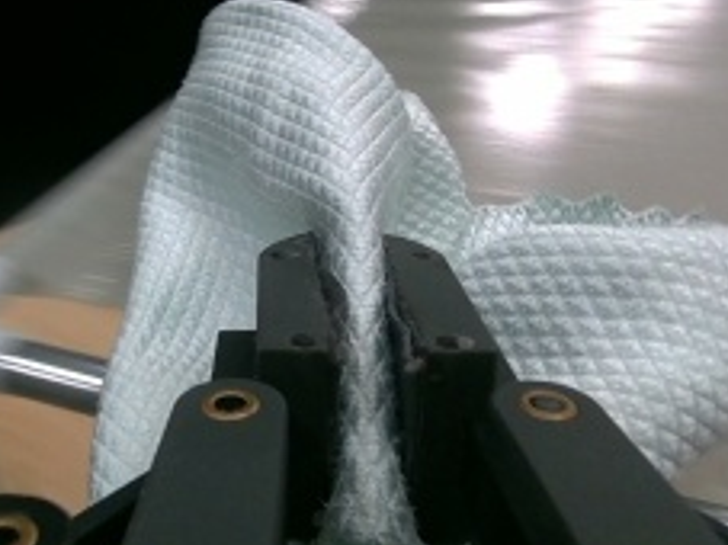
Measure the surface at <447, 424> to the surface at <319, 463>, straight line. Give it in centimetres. 1.5 cm
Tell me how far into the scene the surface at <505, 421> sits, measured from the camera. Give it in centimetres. 6.9 cm
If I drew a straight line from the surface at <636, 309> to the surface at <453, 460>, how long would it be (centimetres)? 4.9 cm
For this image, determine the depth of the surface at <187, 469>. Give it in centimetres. 5.9 cm
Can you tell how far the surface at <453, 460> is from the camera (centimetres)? 7.8 cm
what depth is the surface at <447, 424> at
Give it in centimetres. 7.6 cm
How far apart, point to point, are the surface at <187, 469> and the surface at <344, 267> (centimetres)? 4.1 cm
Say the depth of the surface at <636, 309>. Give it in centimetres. 11.2 cm
